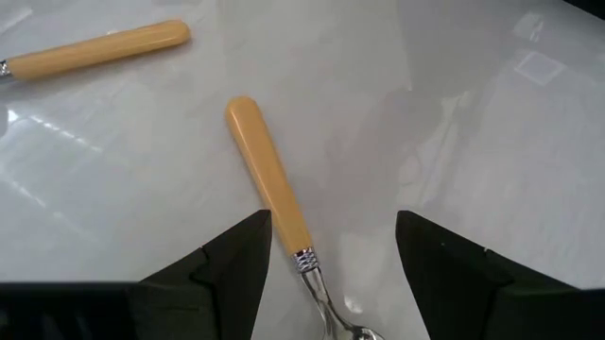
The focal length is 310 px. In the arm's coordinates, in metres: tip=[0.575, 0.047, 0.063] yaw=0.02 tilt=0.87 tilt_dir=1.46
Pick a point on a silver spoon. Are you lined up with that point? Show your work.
Silver spoon: at (242, 112)
Spot straight below the gripper: (316, 248)
Offset right in the picture ≈ -0.041 m
Offset up in the picture ≈ 0.067 m
Picture right, in the arm's axes = (cos(yaw), sin(yaw)) = (cos(0.02), sin(0.02)) = (1.000, 0.020)
Picture up, in the arm's axes = (-sin(yaw), cos(yaw)) = (-0.020, 1.000)
Move = offset right × picture right + offset up × picture up = -0.041 × (1.000, 0.020) + 0.067 × (-0.020, 1.000) = (-0.042, 0.066) m
Goal = tip + move = (0.575, 0.047) + (-0.042, 0.066) = (0.533, 0.113) m
Length of the move = √((-0.042)² + 0.066²) = 0.078 m
Lined up (within 0.02 m)? 0.078 ≥ 0.02, so no
